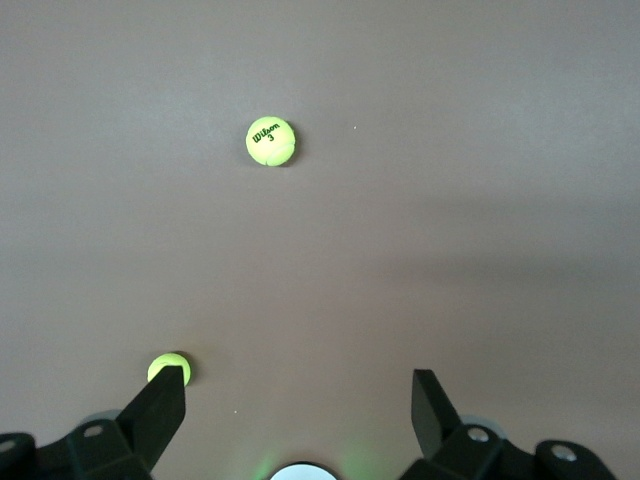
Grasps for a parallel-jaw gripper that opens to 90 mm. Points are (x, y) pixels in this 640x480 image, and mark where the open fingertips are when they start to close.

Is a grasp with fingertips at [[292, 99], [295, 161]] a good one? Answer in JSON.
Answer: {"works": false, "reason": "slips"}

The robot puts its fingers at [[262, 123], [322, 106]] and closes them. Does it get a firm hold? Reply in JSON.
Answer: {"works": false, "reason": "finger_hits_object"}

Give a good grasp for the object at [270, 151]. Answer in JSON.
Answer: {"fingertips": [[268, 172], [276, 110]]}

